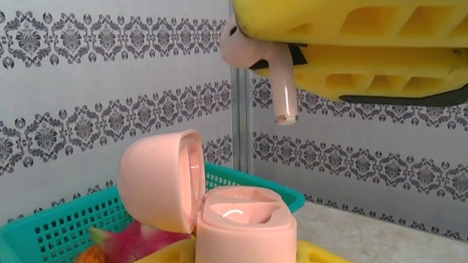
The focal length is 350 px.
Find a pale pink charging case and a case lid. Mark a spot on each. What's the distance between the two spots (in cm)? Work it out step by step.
Pale pink charging case: at (266, 245), depth ≈ 6.2 cm
Case lid: at (161, 173), depth ≈ 7.1 cm
Offset in the image plane ≈ 2.4 cm
Depth offset = 7.1 - 6.2 = 0.9 cm
Total distance = √(offset in the image plane² + depth offset²) = √(2.4² + 0.9²) = 2.6 cm
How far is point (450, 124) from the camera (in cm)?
61.1
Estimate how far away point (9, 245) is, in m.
0.412
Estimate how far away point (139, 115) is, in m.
0.617
